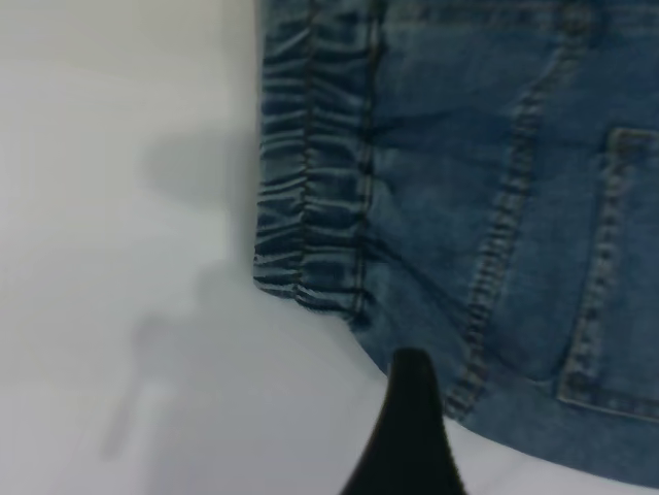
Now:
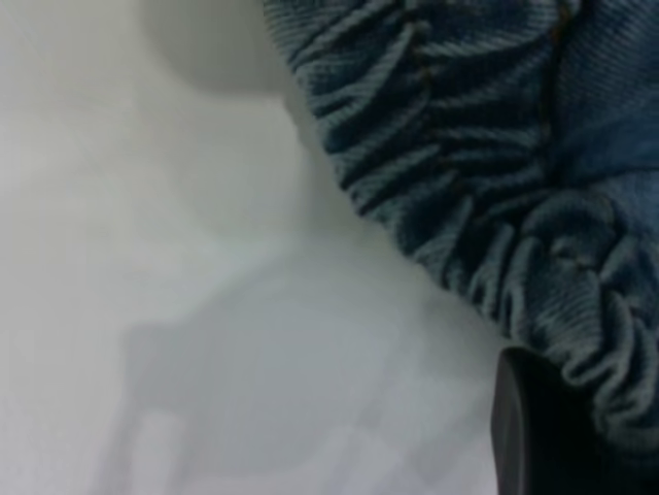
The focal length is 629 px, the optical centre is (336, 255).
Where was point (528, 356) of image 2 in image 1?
on the gripper
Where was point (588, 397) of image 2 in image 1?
on the gripper
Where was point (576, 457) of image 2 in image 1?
on the gripper
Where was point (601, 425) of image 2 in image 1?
on the gripper
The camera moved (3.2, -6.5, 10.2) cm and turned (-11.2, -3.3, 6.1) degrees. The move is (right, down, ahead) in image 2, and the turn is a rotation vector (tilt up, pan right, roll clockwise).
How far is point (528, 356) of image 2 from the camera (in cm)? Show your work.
In image 1: it moves with the camera, so can't triangulate
Depth ≈ 12.2 cm
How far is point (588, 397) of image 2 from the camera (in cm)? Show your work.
In image 1: it moves with the camera, so can't triangulate
Depth ≈ 11.2 cm
